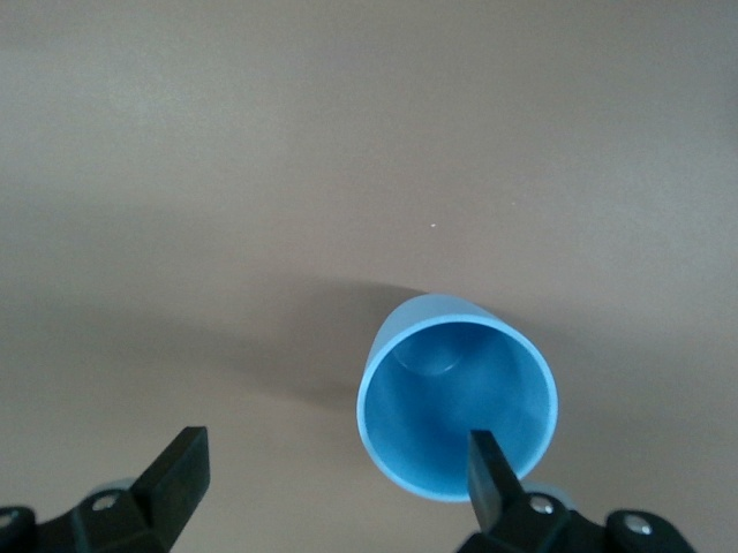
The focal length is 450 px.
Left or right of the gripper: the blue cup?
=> right
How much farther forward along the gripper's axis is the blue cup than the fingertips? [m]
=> around 0.109 meters
